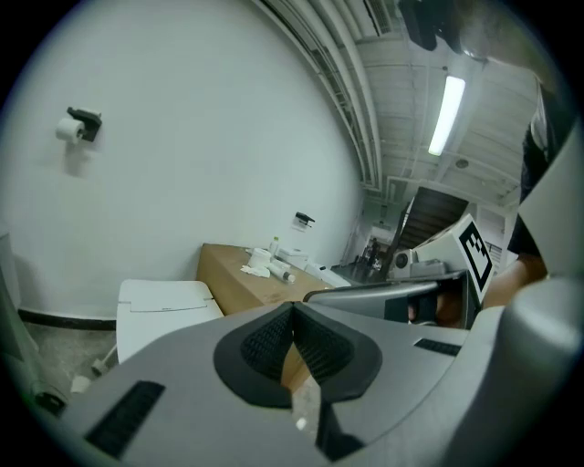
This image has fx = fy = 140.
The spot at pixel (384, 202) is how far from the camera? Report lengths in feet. Close to 12.2ft.
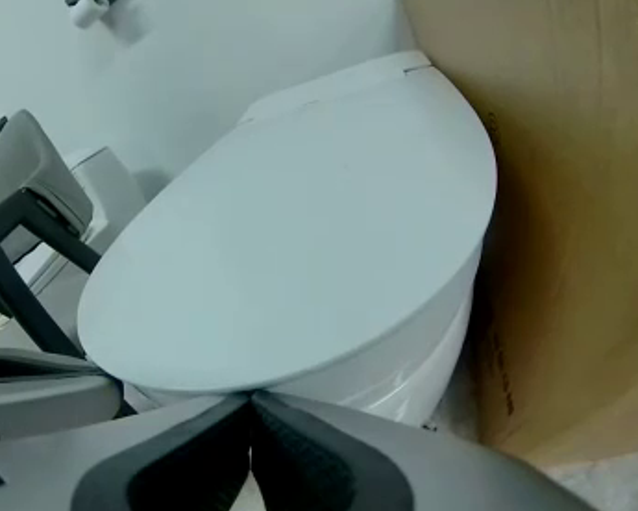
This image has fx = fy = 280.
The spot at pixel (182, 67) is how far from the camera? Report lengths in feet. Close to 2.4ft.
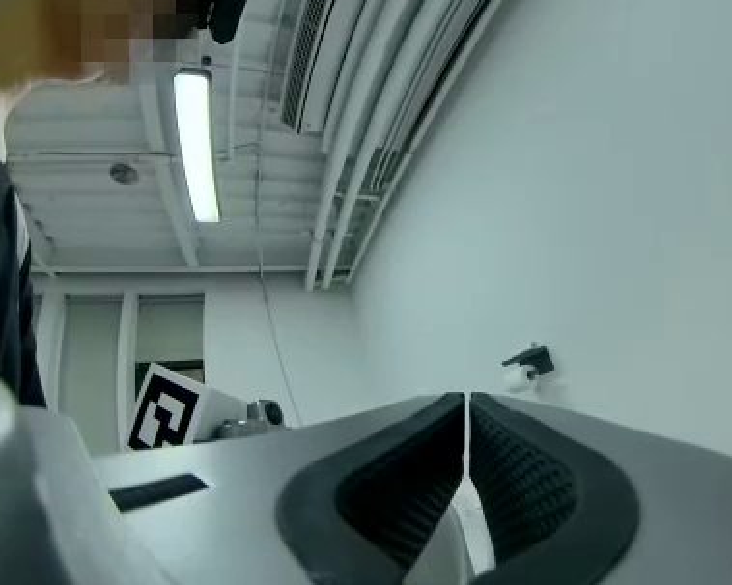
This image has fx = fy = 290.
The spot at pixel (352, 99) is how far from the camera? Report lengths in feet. Close to 4.6ft.
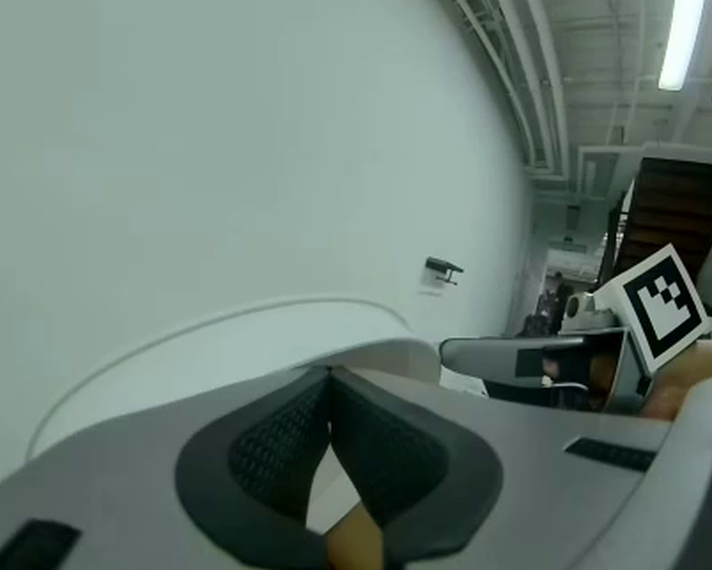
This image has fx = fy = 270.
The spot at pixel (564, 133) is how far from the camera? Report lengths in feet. Close to 6.2ft.
